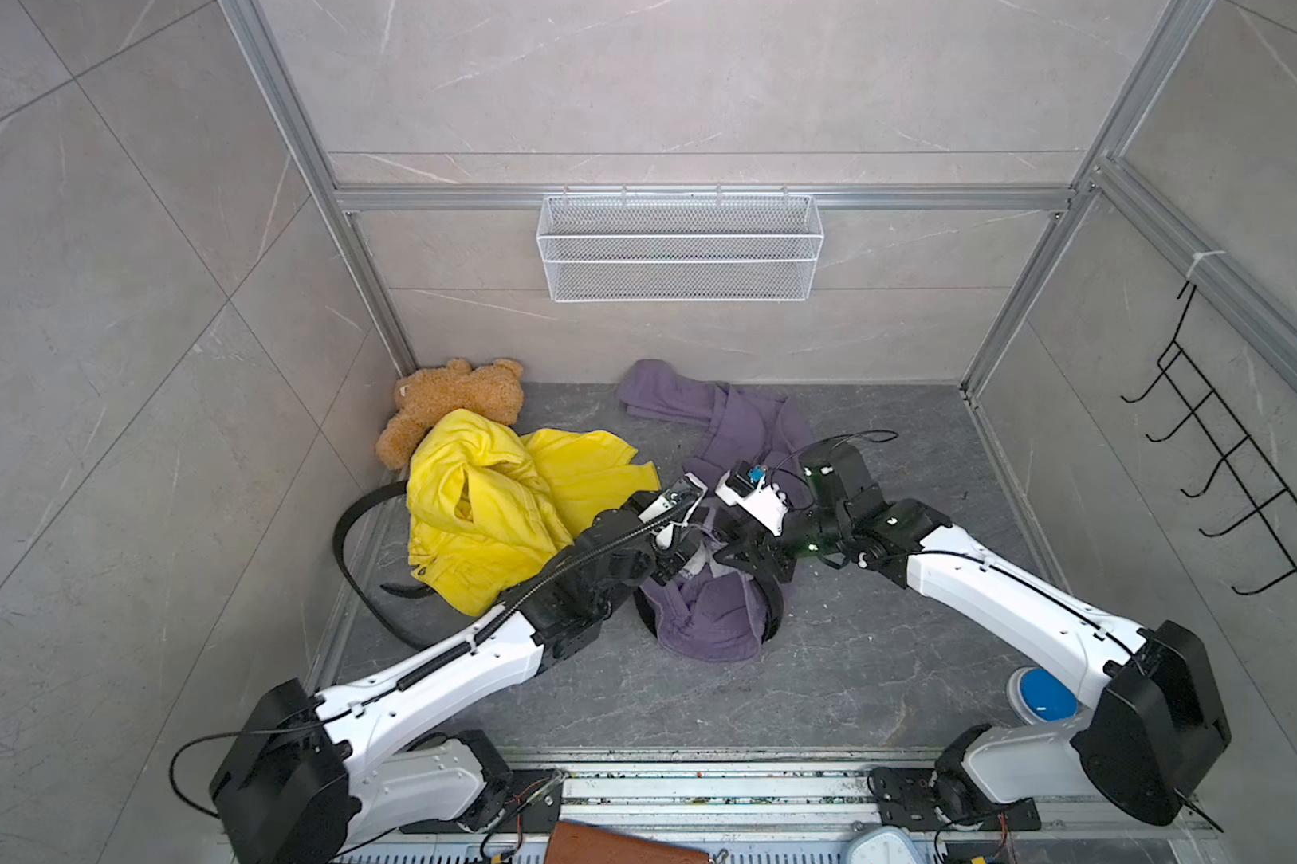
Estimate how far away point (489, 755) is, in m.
0.67
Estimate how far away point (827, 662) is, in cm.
86.8
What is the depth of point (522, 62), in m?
0.80
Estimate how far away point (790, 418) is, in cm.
114.9
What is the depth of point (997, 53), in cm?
79.1
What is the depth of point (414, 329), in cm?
115.9
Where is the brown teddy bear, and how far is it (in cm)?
(497, 390), 108.8 cm
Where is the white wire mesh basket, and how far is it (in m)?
(607, 259), 0.951 m
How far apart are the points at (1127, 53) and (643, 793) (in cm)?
119.8
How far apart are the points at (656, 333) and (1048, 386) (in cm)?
72.5
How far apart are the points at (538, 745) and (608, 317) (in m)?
0.74
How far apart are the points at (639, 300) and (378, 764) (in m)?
0.84
